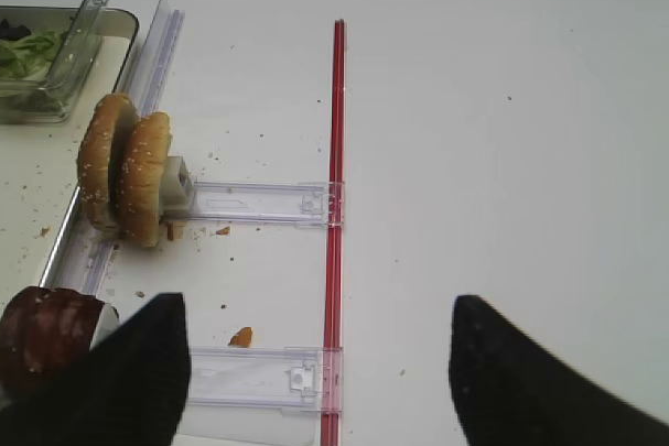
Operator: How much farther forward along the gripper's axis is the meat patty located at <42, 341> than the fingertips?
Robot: 5.2in
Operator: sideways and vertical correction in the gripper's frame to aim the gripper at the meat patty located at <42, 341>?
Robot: Left: 5.6in, down: 4.1in
